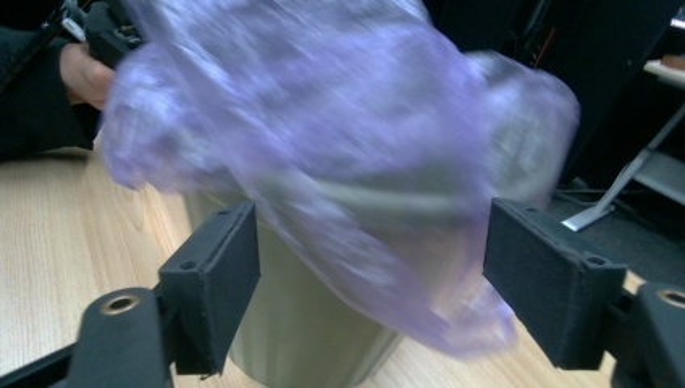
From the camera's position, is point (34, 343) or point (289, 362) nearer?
point (289, 362)

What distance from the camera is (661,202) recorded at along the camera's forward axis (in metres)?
1.713

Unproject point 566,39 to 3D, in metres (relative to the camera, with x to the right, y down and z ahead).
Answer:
(1.076, -0.739, 1.669)

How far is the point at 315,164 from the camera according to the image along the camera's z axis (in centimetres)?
9.8

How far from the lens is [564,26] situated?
1.691 metres

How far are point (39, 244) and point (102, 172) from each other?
0.367 ft

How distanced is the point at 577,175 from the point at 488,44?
2.970ft

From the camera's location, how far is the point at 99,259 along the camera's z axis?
303 mm

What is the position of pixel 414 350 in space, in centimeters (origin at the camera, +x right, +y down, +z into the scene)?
(6.0, 13.0, 29.1)

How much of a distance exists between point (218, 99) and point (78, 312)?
244mm

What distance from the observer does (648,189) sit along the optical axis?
172.7cm

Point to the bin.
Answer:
(307, 332)

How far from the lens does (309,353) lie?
0.197 metres

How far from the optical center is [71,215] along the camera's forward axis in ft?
1.094

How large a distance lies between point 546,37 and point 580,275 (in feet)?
7.014

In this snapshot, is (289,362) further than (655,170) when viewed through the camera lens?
No

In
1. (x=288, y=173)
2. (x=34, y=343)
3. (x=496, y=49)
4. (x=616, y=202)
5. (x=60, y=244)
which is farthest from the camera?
(x=616, y=202)

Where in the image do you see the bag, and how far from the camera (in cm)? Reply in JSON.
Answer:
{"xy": [323, 152], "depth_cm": 10.0}

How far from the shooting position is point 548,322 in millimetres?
72
